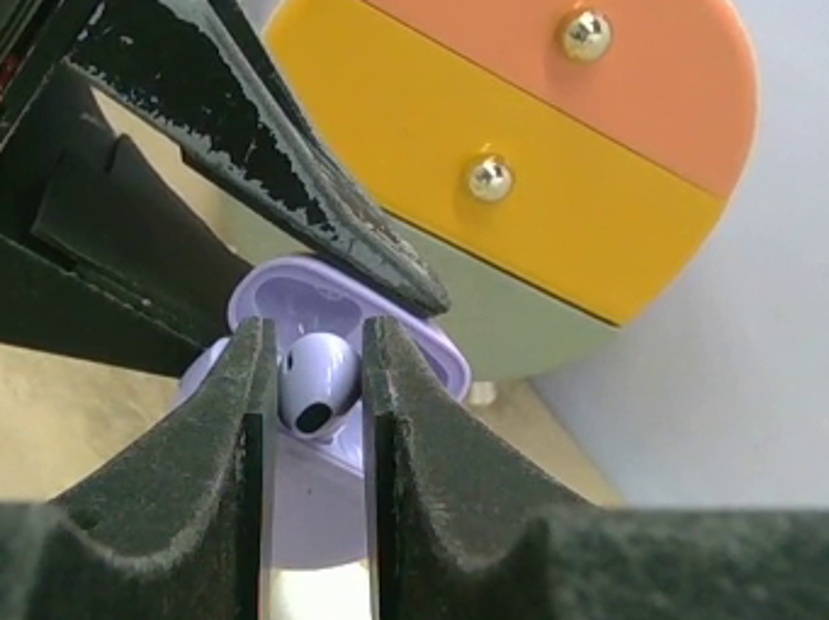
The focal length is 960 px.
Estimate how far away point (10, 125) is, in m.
0.145
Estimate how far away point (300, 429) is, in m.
0.145
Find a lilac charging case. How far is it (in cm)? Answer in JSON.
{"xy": [307, 295], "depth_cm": 16.4}
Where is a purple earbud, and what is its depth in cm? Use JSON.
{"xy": [319, 373], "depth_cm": 14.2}
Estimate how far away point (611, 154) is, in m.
0.425
